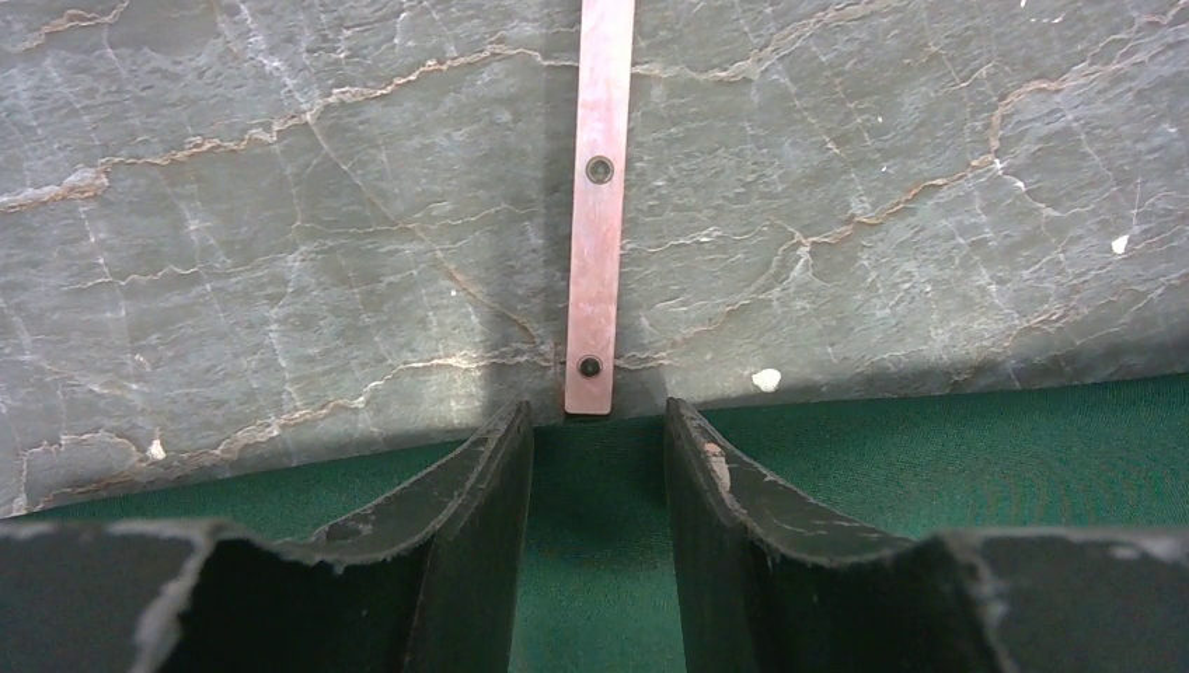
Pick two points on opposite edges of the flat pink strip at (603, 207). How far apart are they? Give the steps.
Actual size ≈ 1.2 cm
Edges: (573, 206), (623, 208)
Size in the image = √((623 - 573)² + (208 - 206)²) = 50 px
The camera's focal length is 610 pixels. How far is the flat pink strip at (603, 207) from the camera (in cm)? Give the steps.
Distance from the camera = focal length × actual size / size in the image = 610 × 1.2 / 50 = 14.6 cm
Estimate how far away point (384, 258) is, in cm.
14.8
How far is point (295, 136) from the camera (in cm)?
14.3
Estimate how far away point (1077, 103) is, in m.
0.150
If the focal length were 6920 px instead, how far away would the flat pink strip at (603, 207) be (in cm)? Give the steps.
Distance from the camera = focal length × actual size / size in the image = 6920 × 1.2 / 50 = 166.1 cm
